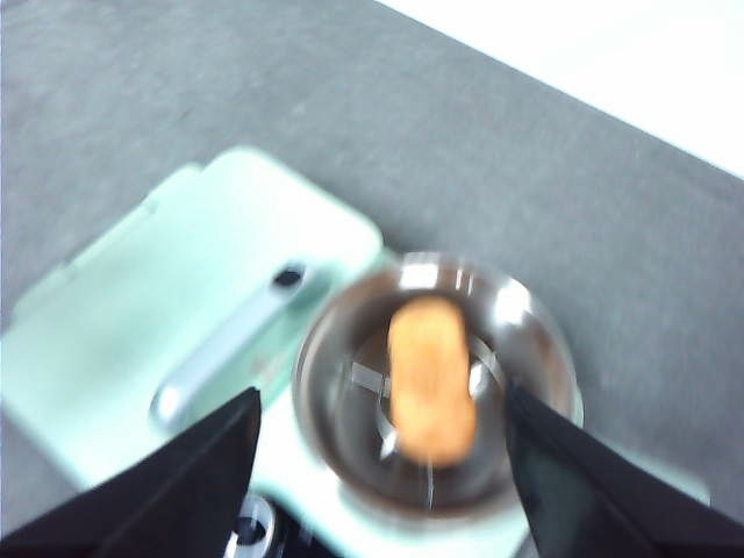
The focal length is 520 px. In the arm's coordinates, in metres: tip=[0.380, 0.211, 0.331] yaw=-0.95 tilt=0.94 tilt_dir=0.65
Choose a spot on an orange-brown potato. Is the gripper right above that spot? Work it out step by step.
Orange-brown potato: pixel (433, 407)
Going straight down, the gripper lands at: (392, 512)
Gap right in the image: about 0.022 m
Gap up in the image: about 0.052 m
Image right, in the arm's axes = (cos(yaw), sin(yaw)) = (cos(-0.95), sin(-0.95)) = (0.582, -0.813)
Image up, in the arm's axes = (-sin(yaw), cos(yaw)) = (0.813, 0.582)
Move = gap right * image right + gap up * image up = 0.022 * (0.582, -0.813) + 0.052 * (0.813, 0.582) = (0.055, 0.012) m
Goal = tip + move = (0.380, 0.211) + (0.055, 0.012) = (0.435, 0.223) m
Distance to move = sqrt(0.055^2 + 0.012^2) = 0.056 m
Lined up (within 0.02 m)? 0.056 >= 0.02, so no
